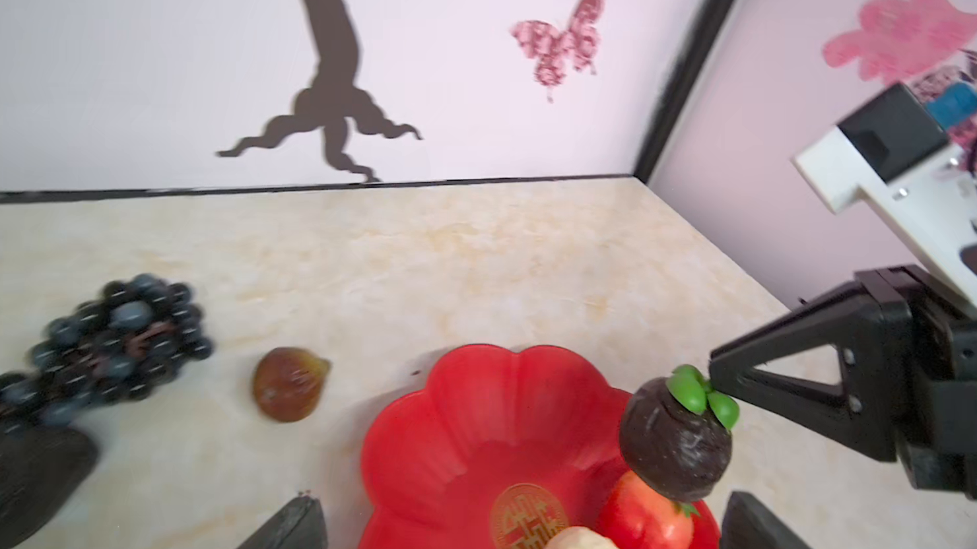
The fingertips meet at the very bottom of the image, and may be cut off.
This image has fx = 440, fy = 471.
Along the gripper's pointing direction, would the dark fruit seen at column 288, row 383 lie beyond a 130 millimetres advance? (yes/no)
Yes.
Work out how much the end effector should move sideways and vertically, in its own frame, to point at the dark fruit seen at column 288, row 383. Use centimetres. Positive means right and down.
-16.3, 12.2
